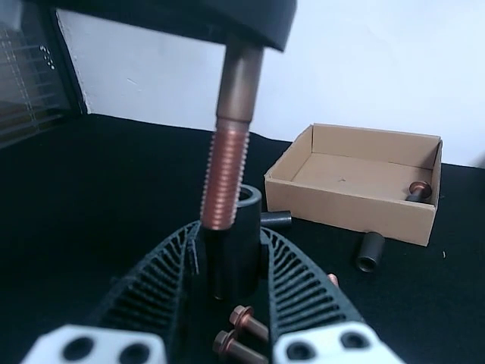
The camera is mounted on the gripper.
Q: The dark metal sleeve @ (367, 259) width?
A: 0.013 metres
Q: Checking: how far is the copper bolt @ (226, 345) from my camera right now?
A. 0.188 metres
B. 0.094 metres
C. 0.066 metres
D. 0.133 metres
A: A
